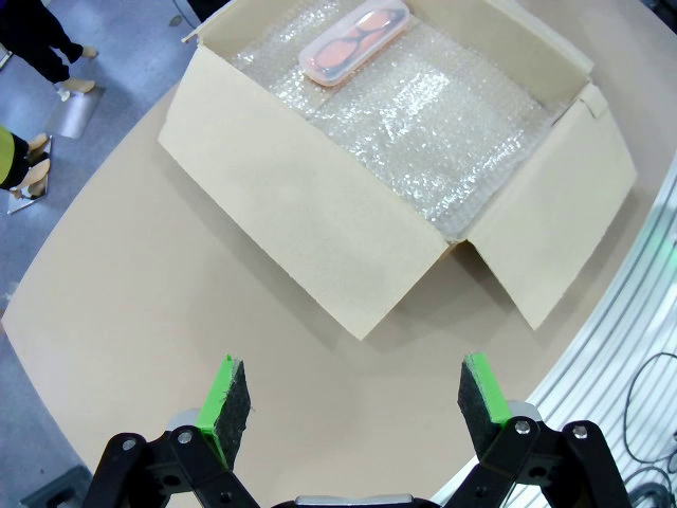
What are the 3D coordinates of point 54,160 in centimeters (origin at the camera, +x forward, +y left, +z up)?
(155.6, 146.6, 51.6)

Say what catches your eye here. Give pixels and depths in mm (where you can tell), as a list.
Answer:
- pale pink glasses case [354, 40]
- open cardboard box [307, 228]: 346 mm

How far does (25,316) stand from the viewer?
0.435 meters

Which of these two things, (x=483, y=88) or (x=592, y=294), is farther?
(x=483, y=88)

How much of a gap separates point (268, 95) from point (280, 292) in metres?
0.204

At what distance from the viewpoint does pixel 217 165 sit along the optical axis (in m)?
0.377

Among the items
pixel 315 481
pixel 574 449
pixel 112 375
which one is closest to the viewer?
pixel 574 449

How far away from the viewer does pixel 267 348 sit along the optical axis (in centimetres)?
40.1

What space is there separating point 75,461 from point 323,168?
1848 millimetres

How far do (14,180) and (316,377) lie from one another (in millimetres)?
1946

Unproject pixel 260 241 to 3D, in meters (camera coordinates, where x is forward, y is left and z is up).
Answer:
(0.369, 0.075, 0.018)

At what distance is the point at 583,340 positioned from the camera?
1.669 feet

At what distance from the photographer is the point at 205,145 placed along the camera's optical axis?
1.249 ft

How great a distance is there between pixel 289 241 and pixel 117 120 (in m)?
1.682

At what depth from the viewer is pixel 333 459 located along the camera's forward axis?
37.6 centimetres

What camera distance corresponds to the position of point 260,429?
388 mm

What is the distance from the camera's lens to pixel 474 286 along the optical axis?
39.3cm
